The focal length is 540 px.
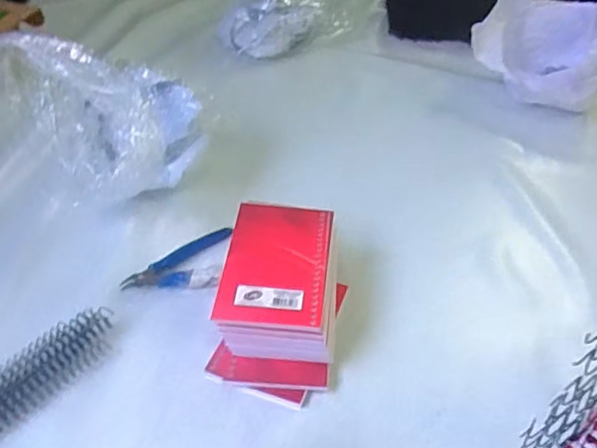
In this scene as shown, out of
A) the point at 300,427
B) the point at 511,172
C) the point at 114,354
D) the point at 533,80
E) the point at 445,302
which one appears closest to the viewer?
the point at 300,427

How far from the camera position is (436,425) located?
0.402m

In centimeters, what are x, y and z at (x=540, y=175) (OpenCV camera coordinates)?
(30.4, -6.1, 66.5)

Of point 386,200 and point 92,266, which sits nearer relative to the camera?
point 92,266

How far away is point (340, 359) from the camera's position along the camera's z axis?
0.438 m

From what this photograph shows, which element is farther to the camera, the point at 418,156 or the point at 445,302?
the point at 418,156

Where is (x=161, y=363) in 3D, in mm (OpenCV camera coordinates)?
(-108, 110, 432)

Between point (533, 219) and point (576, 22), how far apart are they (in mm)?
438

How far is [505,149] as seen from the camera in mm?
706

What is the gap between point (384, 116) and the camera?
2.600 ft

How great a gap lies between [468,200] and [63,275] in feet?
1.438

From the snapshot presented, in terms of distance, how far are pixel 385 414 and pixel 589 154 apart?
1.586 feet

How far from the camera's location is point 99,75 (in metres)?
0.504

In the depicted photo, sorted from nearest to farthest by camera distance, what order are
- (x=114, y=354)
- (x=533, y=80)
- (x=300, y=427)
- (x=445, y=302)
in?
(x=300, y=427)
(x=114, y=354)
(x=445, y=302)
(x=533, y=80)

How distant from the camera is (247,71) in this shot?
0.834 metres

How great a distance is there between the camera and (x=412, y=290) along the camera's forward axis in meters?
0.500

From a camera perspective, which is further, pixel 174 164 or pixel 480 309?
pixel 174 164

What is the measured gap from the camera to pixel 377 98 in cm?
82.5

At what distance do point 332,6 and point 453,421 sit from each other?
2.431 ft

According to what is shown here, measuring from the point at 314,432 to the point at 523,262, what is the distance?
10.77 inches

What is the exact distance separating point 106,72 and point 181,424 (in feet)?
1.043

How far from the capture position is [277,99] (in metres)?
0.787

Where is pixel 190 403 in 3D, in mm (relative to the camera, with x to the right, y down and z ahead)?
(-80, 134, 407)
